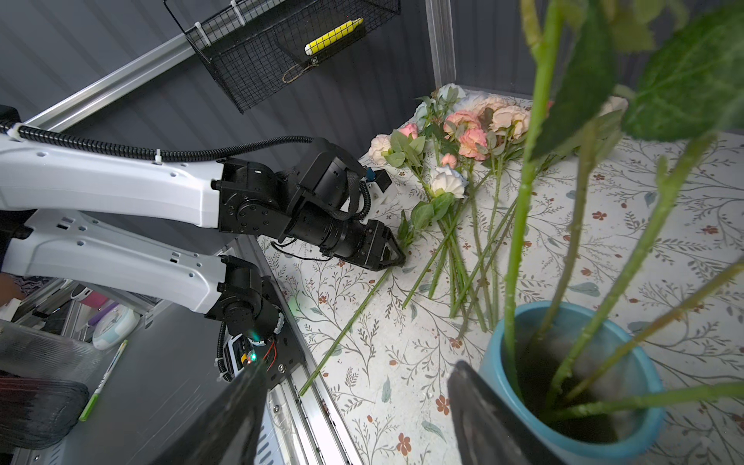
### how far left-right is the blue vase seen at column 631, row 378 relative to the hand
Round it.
right 14 cm

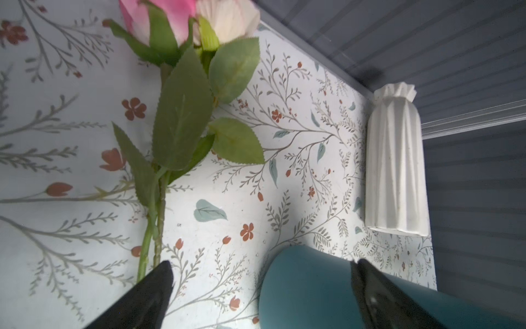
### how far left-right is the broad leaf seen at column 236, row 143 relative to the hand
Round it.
left 2 cm

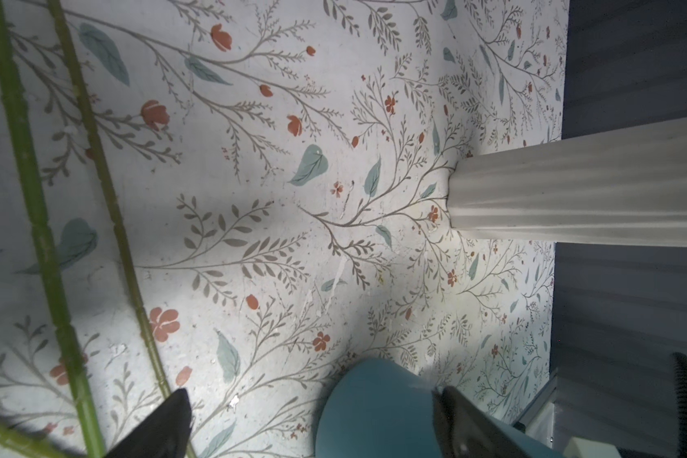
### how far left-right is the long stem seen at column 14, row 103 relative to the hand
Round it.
left 11 cm

